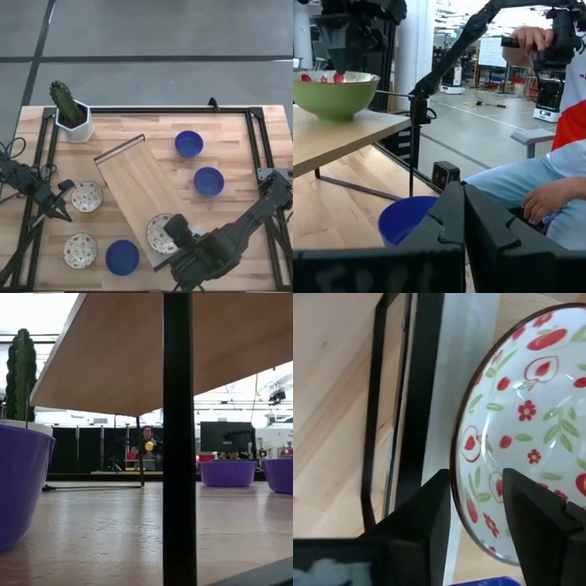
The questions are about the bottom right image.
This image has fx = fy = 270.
- TCP correction for the floral mini bowl at 555,422: right 45 millimeters; up 13 millimeters
- fingertip approach offset of the floral mini bowl at 555,422: 48 millimeters
